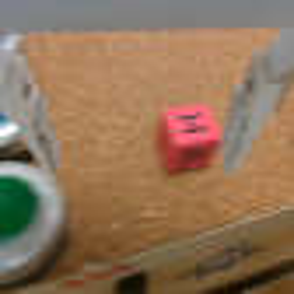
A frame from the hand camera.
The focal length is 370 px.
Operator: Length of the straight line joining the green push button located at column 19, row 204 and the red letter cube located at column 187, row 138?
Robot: 11.5 centimetres
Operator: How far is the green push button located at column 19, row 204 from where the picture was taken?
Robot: 20.0 centimetres
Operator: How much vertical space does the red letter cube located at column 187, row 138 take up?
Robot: 3.6 centimetres
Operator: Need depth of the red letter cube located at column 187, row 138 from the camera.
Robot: 25.1 centimetres
